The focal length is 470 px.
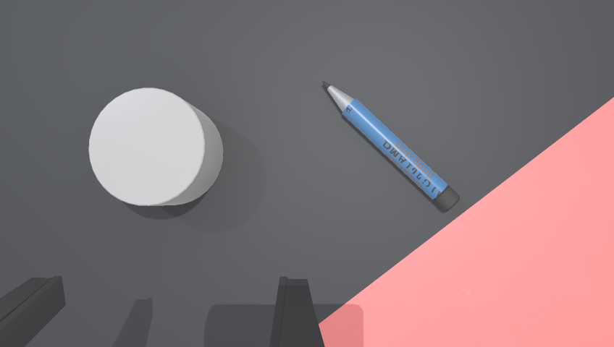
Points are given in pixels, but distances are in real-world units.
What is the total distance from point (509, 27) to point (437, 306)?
0.15 meters

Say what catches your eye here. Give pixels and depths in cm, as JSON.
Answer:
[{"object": "pen", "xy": [394, 149], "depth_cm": 23.4}, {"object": "cylinder", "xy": [154, 149], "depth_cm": 21.6}]

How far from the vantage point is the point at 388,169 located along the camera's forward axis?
0.24 metres

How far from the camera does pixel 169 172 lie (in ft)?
0.71

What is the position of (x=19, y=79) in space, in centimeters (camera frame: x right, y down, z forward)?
(-15.8, -5.2, 26.0)

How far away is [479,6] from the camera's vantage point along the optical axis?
24.6cm

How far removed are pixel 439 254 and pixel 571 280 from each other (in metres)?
0.07

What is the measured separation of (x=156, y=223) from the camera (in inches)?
9.87

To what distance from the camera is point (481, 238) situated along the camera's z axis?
23.9 centimetres

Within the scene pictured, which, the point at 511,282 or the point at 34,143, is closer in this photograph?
the point at 511,282

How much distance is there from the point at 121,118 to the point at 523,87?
0.653 ft

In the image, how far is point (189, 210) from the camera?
250 mm

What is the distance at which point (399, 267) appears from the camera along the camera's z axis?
0.792 ft

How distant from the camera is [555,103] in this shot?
0.24 metres

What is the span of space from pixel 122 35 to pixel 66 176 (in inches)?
3.26

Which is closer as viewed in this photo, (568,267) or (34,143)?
(568,267)

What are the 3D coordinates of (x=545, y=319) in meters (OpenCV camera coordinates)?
(0.119, 0.073, 0.235)
